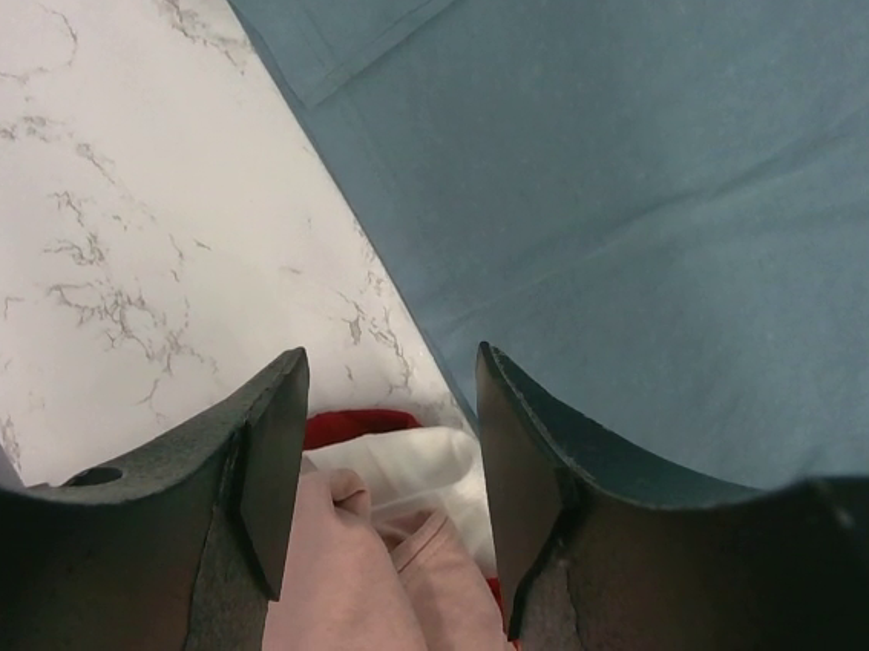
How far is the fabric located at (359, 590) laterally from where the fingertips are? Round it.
It's 0.01 metres left.
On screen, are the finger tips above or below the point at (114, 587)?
The finger tips appear above the point at (114, 587) in the image.
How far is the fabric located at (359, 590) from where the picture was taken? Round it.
Approximately 0.20 metres.
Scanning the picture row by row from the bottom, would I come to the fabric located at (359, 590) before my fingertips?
Yes.
